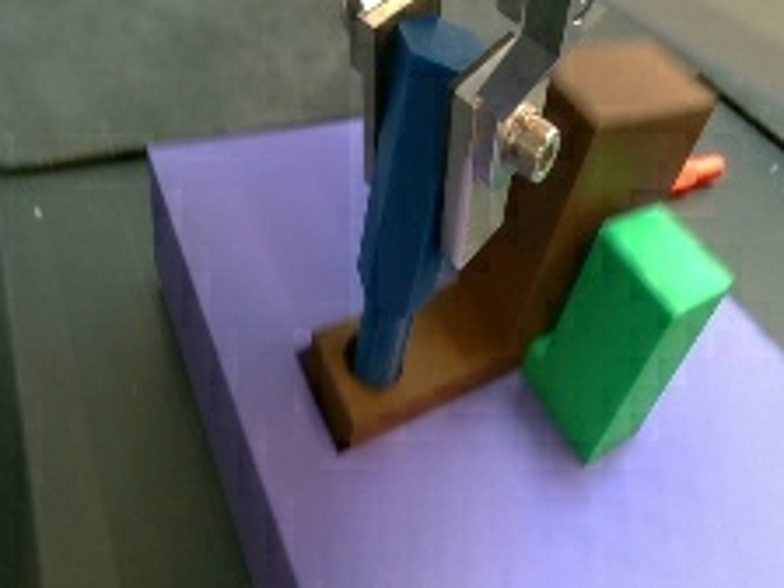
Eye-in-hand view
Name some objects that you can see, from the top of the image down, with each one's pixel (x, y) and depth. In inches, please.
- brown wooden block: [628, 117], 6.0 in
- orange object: [698, 173], 17.0 in
- green block: [645, 292], 6.2 in

